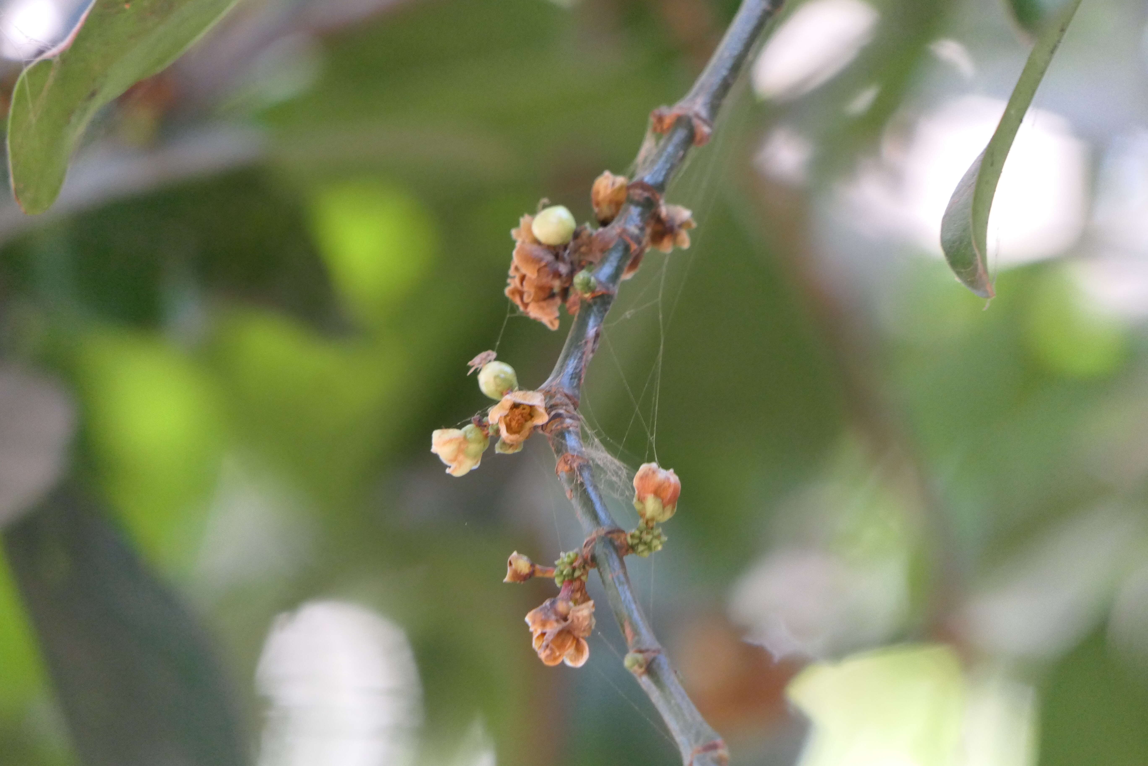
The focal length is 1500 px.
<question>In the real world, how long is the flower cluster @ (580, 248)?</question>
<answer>Judging from the image, the flower cluster @ (580, 248) is about 0.016 metres long.</answer>
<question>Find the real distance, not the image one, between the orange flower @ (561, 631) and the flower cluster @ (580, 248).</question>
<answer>Taking depth into account, the orange flower @ (561, 631) and the flower cluster @ (580, 248) are 0.033 metres apart.</answer>
